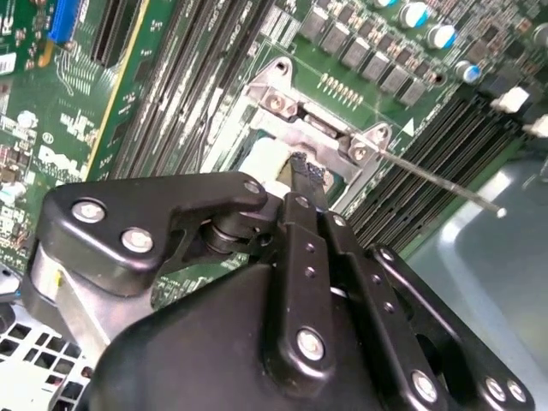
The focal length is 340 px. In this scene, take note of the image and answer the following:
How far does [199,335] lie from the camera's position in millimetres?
61

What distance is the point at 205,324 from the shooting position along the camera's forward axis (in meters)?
0.064

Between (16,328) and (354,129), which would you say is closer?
(354,129)

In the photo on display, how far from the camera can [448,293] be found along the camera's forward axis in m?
0.165

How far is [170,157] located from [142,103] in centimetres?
2.8

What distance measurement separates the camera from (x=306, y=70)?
147 mm

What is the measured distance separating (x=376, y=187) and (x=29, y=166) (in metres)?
0.181

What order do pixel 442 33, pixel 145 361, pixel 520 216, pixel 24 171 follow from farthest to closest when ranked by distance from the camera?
pixel 24 171
pixel 520 216
pixel 442 33
pixel 145 361

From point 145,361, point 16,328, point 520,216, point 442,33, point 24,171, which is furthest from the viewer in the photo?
point 16,328

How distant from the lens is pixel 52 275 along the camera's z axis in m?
0.070

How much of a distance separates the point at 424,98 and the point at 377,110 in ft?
0.069

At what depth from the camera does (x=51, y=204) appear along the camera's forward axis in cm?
6.7

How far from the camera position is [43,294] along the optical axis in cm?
7.4

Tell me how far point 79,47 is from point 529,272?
212 mm

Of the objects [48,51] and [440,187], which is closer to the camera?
[48,51]

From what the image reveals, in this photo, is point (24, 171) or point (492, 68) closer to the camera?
point (492, 68)

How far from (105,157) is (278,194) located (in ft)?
0.264

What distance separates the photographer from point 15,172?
0.175 m

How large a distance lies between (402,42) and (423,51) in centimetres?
1.0

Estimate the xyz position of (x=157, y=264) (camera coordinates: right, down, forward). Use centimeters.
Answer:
(-2.3, 1.2, 6.9)

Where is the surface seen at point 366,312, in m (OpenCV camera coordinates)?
(0.023, 0.026, 0.082)

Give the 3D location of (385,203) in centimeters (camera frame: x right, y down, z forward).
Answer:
(5.9, 0.0, 17.9)

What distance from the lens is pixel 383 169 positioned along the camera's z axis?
17.0cm
